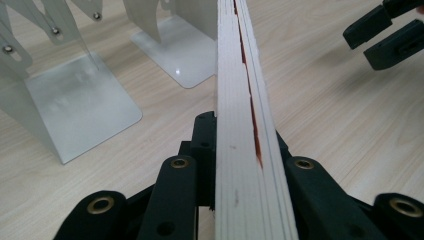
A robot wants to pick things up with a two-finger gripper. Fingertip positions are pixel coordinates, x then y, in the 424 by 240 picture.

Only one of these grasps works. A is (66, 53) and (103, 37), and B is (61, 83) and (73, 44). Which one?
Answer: A

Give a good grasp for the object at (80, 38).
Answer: [[70, 46], [96, 38]]

